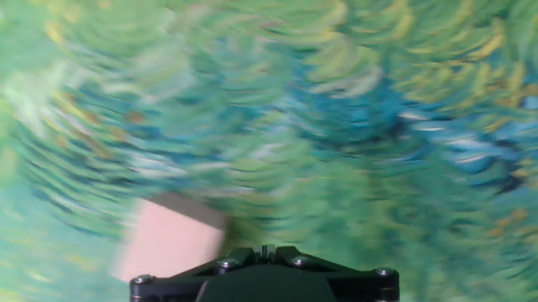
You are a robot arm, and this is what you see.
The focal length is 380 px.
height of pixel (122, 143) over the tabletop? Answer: Its height is 0mm.
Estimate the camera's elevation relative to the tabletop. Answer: It's 326mm up.
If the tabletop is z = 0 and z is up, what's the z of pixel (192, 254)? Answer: Its height is 48mm.
